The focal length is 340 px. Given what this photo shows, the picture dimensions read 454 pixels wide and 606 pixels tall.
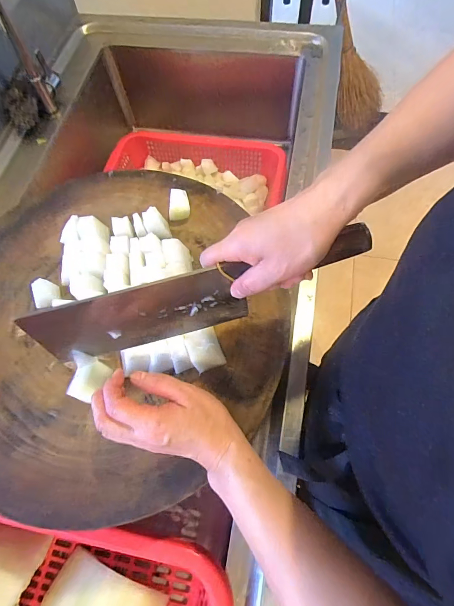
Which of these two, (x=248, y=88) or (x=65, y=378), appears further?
(x=248, y=88)

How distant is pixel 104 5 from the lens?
1.269m

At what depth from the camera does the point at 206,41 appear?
81.9 cm

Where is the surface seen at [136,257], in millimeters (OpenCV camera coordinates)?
(-116, -58, 438)

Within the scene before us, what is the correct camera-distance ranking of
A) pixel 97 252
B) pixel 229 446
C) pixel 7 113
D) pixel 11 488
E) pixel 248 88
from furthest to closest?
pixel 248 88
pixel 7 113
pixel 97 252
pixel 11 488
pixel 229 446

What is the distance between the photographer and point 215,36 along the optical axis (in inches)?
32.18

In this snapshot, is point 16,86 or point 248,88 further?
point 248,88

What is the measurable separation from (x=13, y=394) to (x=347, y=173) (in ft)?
1.399

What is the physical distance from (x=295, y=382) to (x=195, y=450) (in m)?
0.212

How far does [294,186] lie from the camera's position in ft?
2.097

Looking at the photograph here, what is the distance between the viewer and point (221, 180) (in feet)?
2.885

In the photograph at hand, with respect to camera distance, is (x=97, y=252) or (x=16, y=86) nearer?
(x=97, y=252)

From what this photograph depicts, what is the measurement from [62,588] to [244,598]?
0.912 ft

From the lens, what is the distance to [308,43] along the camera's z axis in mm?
789

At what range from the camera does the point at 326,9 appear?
1.759 m

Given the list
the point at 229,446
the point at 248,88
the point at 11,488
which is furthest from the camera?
the point at 248,88

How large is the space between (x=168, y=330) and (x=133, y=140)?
724mm

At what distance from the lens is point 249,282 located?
0.941 feet

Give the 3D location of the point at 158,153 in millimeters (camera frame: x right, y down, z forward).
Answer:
(-183, -400, 914)

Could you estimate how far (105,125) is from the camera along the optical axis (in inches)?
37.52

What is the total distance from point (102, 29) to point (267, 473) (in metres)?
1.063

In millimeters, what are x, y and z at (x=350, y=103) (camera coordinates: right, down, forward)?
(586, -942, 1619)

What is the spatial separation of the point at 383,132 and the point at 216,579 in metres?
0.485
